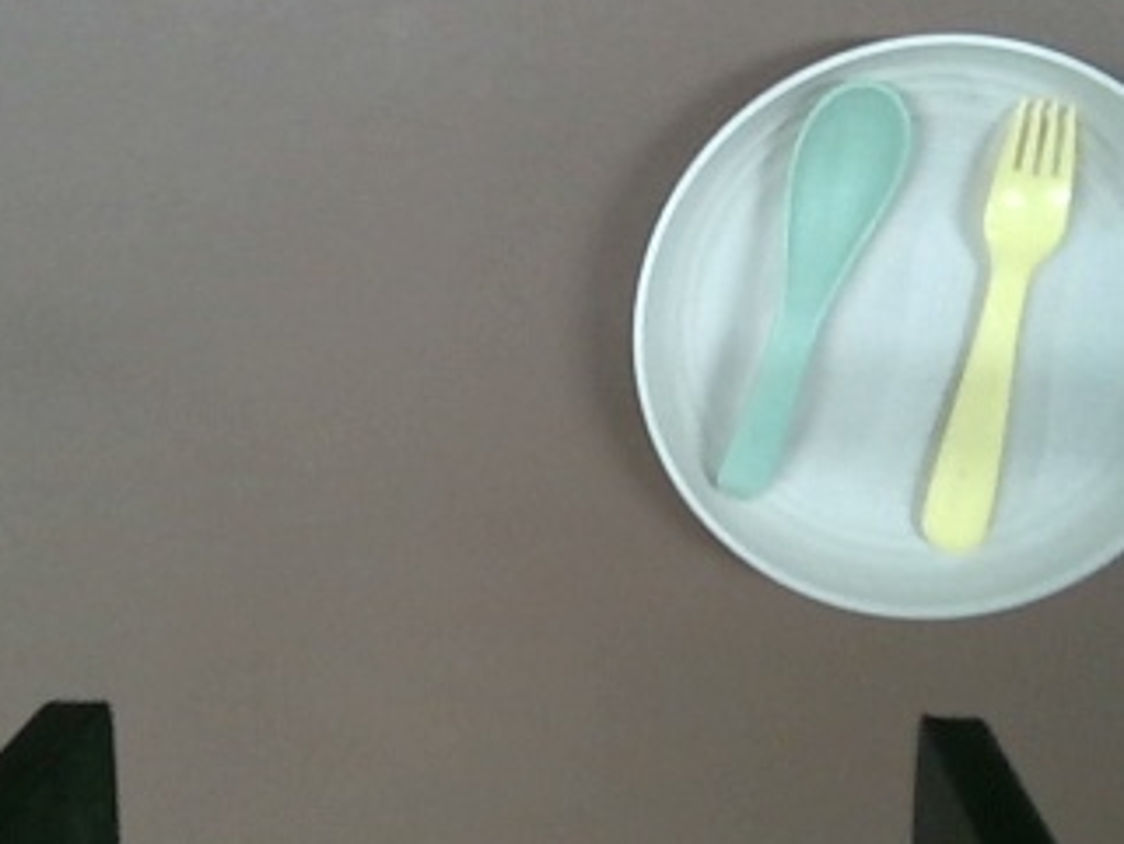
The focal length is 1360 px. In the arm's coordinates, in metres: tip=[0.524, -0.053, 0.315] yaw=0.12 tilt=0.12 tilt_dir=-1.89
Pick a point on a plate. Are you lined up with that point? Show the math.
Plate: at (940, 330)
Going straight down, the gripper lands at: (616, 283)
Offset right in the picture ≈ 0.112 m
Offset up in the picture ≈ -0.017 m
Picture right, in the arm's axes = (cos(yaw), sin(yaw)) = (cos(0.12), sin(0.12)) = (0.993, 0.120)
Picture up, in the arm's axes = (-sin(yaw), cos(yaw)) = (-0.120, 0.993)
Move = offset right × picture right + offset up × picture up = 0.112 × (0.993, 0.120) + (-0.017) × (-0.120, 0.993) = (0.113, -0.003) m
Target = tip + move = (0.524, -0.053) + (0.113, -0.003) = (0.637, -0.056) m
Length of the move = √(0.113² + (-0.003)²) = 0.113 m
Lined up (within 0.02 m)? 0.113 ≥ 0.02, so no
